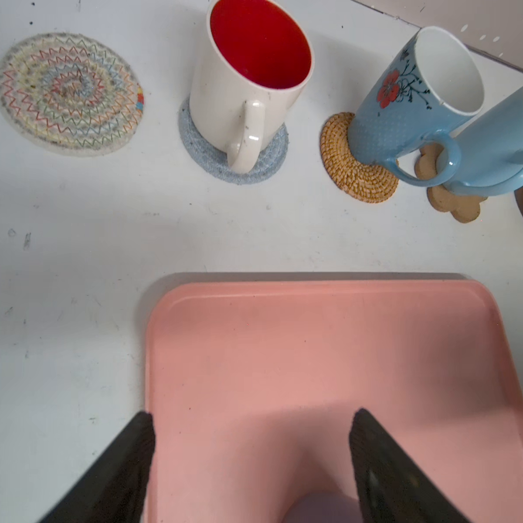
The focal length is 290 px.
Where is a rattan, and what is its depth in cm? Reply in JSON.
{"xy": [354, 172], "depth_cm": 32.5}
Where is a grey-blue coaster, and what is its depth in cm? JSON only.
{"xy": [196, 150], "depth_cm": 26.1}
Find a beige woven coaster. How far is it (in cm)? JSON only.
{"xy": [68, 93], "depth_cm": 23.4}
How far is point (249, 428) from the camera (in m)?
0.220
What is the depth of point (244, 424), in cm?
21.9
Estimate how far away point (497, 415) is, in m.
0.309
